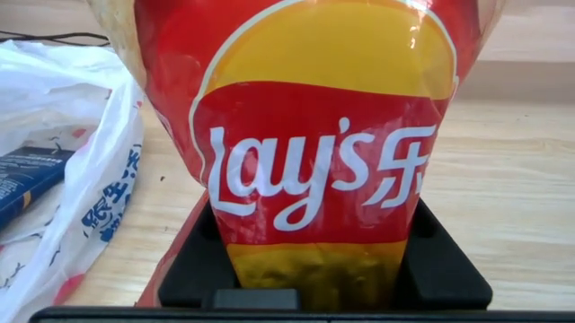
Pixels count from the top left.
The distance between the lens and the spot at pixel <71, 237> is 23.0 cm.
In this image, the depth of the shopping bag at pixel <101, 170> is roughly 24.0 cm.
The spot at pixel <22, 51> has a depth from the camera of 31.3 cm.
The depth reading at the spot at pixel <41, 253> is 20.1 cm.
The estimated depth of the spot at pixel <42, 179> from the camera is 30.3 cm.
